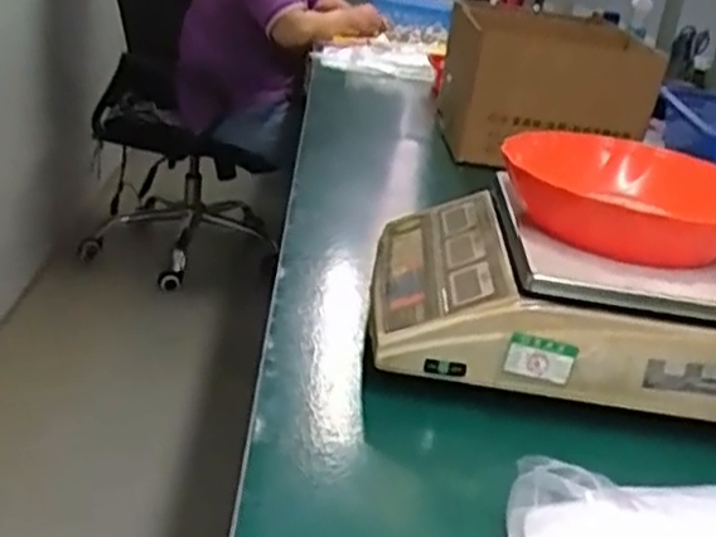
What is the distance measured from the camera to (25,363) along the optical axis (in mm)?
2023

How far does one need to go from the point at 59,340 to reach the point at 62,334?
0.04m

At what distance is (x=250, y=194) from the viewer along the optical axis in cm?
270.8

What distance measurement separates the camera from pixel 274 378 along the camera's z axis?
0.66 m

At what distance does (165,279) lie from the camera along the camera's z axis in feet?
8.41

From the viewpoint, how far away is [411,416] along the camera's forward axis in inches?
24.75

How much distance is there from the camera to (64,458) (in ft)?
6.13

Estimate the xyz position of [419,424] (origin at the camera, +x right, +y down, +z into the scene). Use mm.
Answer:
(44, 112, 628)

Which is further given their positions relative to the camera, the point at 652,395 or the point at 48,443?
the point at 48,443

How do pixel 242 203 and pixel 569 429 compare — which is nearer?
pixel 569 429

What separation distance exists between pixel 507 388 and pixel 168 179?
2.18 m

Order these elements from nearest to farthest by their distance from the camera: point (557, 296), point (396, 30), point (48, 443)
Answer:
point (557, 296) → point (48, 443) → point (396, 30)

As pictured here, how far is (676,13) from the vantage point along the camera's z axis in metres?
1.86

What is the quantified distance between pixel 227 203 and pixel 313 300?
2.06 metres

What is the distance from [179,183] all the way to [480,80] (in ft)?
5.43

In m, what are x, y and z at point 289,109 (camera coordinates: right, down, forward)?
(-0.175, -0.406, 2.247)

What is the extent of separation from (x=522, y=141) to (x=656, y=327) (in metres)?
0.20

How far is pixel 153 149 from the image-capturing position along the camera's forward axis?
262.4cm

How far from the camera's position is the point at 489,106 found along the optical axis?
1.24m

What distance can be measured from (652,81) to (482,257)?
675 millimetres

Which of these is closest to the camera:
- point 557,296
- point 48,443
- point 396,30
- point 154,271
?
point 557,296

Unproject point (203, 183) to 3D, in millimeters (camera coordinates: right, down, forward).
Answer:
(-465, -256, 2662)

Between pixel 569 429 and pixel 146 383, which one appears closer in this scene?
pixel 569 429
